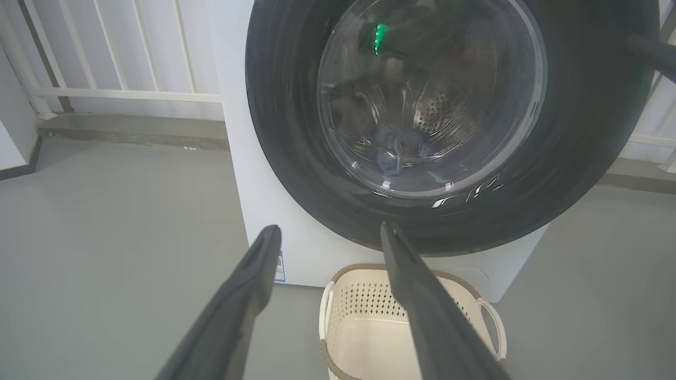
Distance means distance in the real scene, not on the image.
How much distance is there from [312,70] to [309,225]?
0.946ft

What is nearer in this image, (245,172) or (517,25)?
(517,25)

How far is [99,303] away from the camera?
1.904 feet

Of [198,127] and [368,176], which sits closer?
[368,176]

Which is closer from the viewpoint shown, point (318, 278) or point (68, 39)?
point (318, 278)

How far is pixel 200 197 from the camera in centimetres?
94.6

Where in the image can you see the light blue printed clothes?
(396, 151)

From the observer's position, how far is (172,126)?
4.044 ft

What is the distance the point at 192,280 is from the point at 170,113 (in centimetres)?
94.8

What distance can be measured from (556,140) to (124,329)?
2.825 ft

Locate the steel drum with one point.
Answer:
(438,107)

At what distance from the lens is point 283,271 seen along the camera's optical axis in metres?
0.59

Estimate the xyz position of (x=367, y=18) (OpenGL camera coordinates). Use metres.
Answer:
(0.044, 0.225, -0.345)

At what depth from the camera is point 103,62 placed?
1072 mm

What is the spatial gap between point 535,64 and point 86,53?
5.135 ft

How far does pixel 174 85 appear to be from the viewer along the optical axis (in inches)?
43.90

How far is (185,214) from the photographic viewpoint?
2.843ft

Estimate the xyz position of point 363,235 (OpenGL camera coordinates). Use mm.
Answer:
(51, -93, -469)

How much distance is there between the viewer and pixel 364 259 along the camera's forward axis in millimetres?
555
